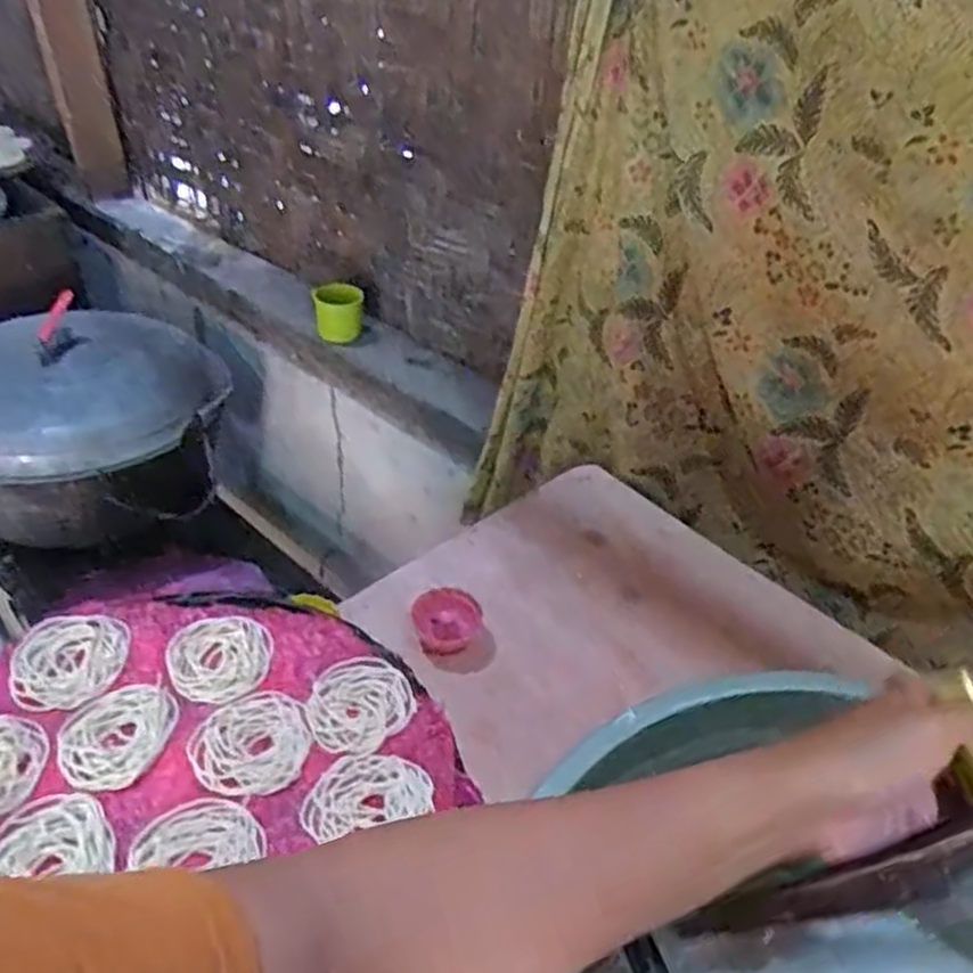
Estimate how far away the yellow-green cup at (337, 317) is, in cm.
134.4
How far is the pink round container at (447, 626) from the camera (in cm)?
73.0
